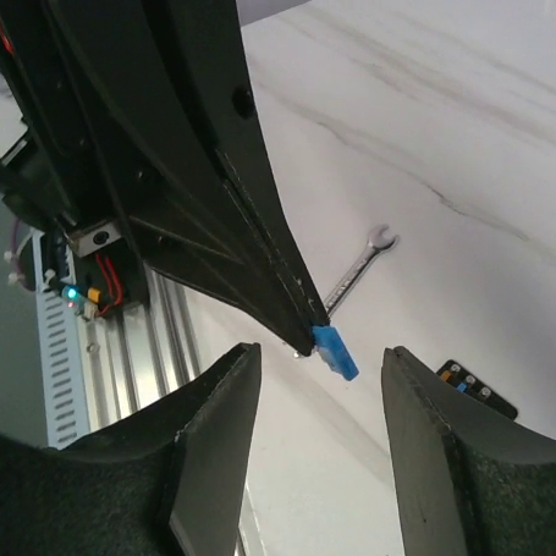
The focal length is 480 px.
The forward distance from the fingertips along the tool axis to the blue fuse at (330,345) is 0.007 m.
